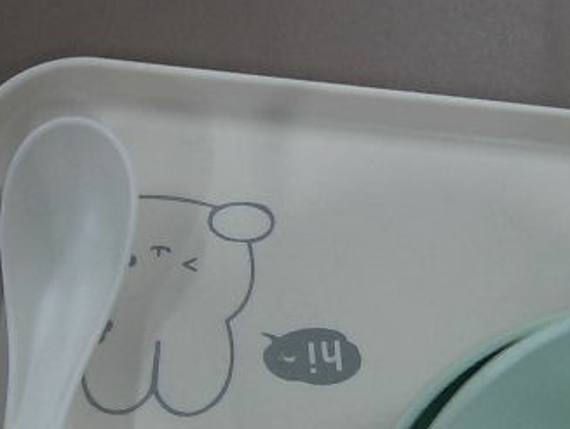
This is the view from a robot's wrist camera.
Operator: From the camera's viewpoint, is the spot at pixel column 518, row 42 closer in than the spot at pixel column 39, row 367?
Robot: No
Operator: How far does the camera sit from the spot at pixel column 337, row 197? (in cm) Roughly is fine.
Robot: The picture puts the spot at pixel column 337, row 197 at a depth of 25 cm.
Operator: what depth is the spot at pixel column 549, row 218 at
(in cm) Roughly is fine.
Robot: In camera coordinates, the spot at pixel column 549, row 218 has a depth of 25 cm.
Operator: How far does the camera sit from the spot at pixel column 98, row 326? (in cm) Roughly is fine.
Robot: Looking through the camera, the spot at pixel column 98, row 326 is about 22 cm away.
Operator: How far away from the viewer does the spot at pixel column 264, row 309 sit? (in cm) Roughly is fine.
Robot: The distance between the lens and the spot at pixel column 264, row 309 is 24 cm.
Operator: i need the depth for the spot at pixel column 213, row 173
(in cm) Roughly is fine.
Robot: From the lens, the spot at pixel column 213, row 173 is about 24 cm away.
